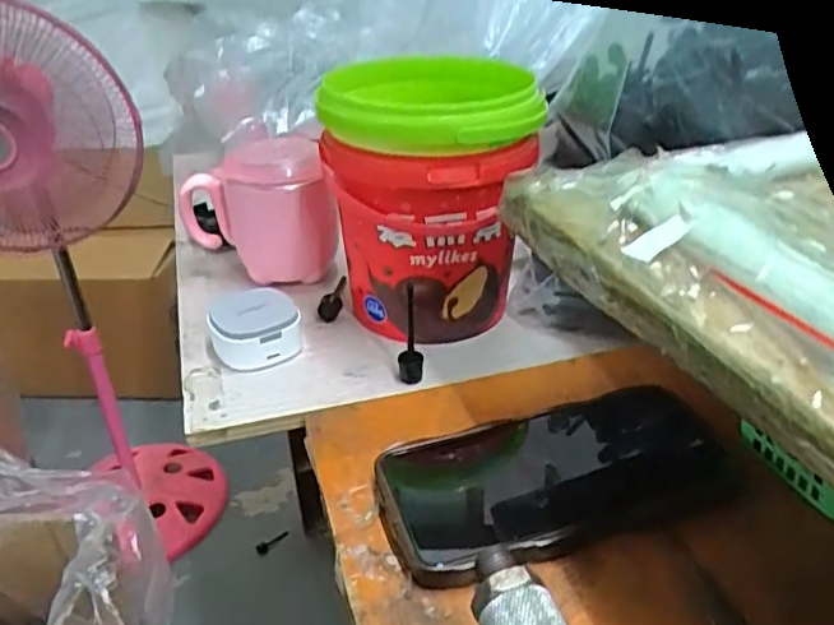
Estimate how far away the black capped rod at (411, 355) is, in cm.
41.7
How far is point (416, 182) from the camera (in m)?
0.40
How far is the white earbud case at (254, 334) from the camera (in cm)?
45.7
